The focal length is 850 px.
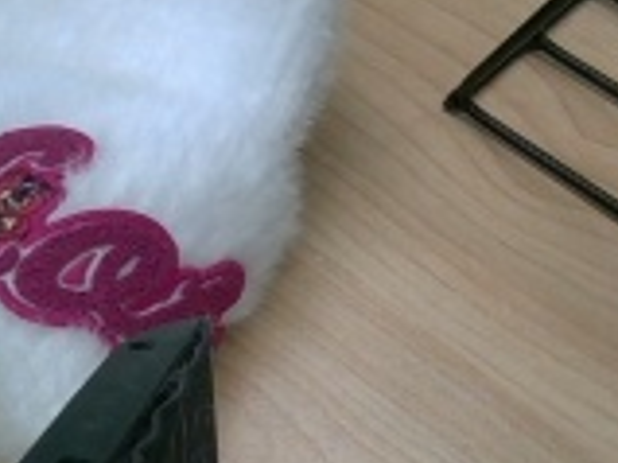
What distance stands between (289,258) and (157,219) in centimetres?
4.6

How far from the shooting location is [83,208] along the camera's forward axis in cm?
16.3

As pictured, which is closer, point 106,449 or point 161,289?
point 106,449

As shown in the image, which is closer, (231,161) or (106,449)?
(106,449)

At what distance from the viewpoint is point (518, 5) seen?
0.248m

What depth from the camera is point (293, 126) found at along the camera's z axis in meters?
0.191

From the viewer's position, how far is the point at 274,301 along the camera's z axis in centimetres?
19.7

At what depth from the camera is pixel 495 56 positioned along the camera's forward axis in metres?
0.229

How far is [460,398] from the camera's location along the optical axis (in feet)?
0.591

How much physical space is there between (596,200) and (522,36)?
0.055 metres

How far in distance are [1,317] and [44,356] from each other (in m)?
0.010

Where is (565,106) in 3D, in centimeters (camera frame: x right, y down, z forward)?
(6.9, -3.3, 22.4)

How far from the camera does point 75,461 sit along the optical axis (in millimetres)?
70

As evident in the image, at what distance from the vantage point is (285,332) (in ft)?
0.632

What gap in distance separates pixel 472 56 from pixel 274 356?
0.343 ft

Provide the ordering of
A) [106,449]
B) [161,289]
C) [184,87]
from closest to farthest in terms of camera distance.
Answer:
[106,449] → [161,289] → [184,87]

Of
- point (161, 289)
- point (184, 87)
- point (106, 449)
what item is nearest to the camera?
point (106, 449)

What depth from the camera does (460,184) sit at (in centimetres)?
21.3

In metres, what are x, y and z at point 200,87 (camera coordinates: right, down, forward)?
(-0.023, -0.031, 0.194)

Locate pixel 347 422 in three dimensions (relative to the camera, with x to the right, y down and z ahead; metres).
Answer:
(0.009, 0.041, 0.179)

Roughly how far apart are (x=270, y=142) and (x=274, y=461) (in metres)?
0.068

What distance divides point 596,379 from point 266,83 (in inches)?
3.86
